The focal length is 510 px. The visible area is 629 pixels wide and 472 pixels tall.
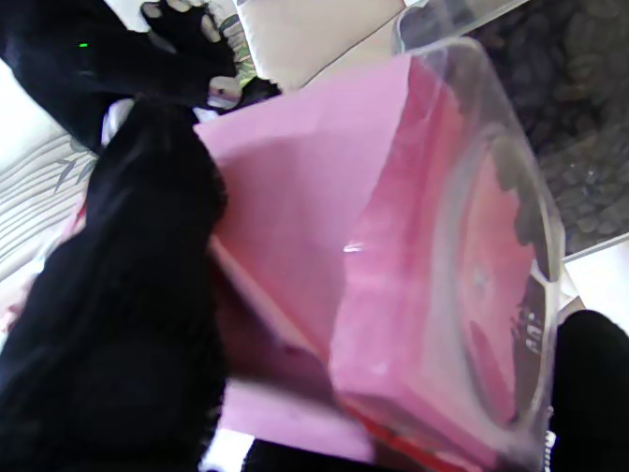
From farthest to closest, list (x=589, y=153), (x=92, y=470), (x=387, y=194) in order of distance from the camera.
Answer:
(x=589, y=153) > (x=387, y=194) > (x=92, y=470)

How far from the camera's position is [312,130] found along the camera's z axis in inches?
3.62

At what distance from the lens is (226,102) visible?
0.244 metres

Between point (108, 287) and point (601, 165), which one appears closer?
point (108, 287)

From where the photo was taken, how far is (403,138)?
0.082 meters

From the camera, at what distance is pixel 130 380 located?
6.2 centimetres

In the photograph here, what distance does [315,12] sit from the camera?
0.700m

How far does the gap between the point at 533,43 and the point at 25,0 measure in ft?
0.719

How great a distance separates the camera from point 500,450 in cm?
8.0

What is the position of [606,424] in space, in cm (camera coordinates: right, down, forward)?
(5.9, 3.8, 9.8)

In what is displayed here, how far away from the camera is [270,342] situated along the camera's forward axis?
8.0cm

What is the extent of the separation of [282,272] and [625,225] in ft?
0.464

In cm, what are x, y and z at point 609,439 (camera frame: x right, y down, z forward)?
(5.9, 4.1, 9.7)

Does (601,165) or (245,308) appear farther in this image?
(601,165)

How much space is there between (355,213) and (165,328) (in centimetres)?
3.3

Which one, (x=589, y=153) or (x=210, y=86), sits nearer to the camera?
(x=589, y=153)

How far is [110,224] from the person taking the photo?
71 millimetres

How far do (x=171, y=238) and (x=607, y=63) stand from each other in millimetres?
143

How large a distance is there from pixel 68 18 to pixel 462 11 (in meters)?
0.176

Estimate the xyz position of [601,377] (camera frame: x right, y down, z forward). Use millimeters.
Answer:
(60, 29, 101)

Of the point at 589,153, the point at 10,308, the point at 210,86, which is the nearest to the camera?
the point at 589,153

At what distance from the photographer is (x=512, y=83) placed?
16.0 centimetres

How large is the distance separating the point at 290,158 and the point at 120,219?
3.2 cm
